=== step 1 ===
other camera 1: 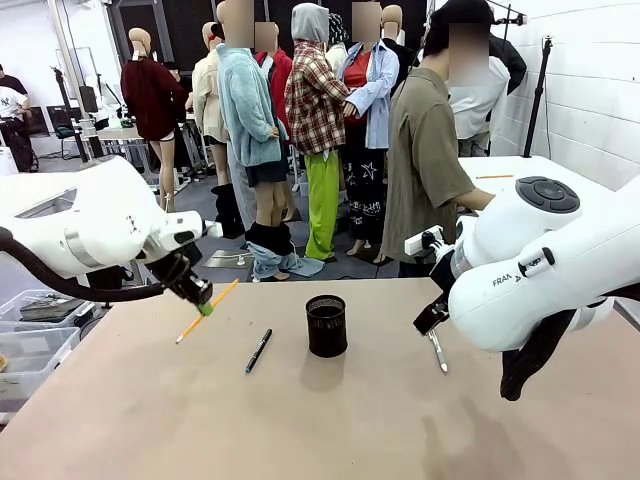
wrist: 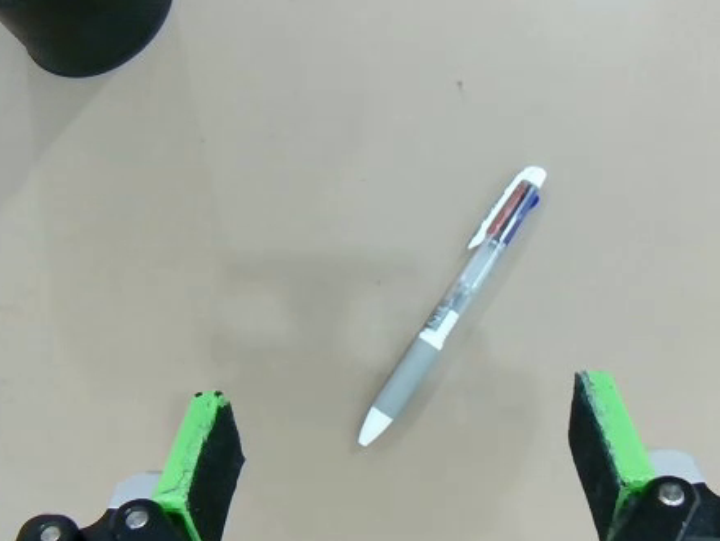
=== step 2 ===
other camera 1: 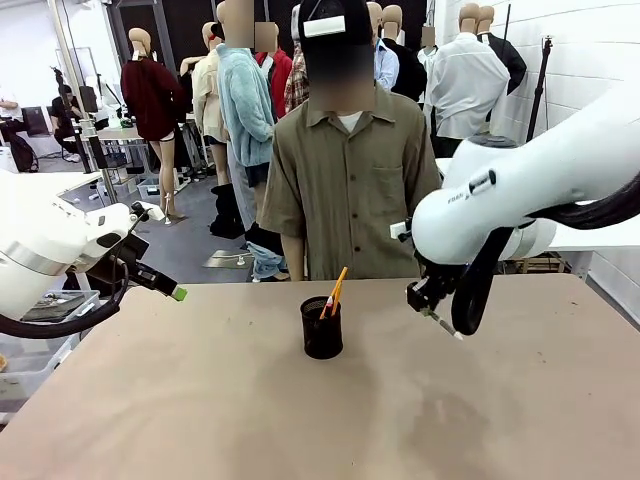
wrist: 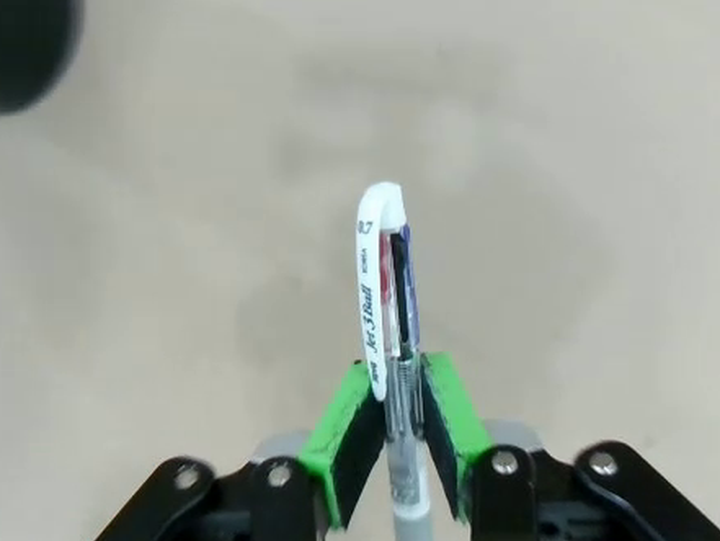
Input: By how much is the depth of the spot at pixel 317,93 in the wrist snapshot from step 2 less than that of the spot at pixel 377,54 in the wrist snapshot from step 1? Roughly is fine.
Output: 35 mm
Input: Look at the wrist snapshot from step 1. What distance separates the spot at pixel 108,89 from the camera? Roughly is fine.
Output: 245 mm
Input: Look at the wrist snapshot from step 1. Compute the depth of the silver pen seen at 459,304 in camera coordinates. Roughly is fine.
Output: 242 mm
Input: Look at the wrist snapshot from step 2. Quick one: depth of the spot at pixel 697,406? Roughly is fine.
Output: 242 mm
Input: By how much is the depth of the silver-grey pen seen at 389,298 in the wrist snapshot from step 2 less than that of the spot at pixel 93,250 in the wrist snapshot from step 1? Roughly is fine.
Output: 107 mm
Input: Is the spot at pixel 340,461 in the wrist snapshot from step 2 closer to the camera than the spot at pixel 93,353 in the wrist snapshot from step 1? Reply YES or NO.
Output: YES
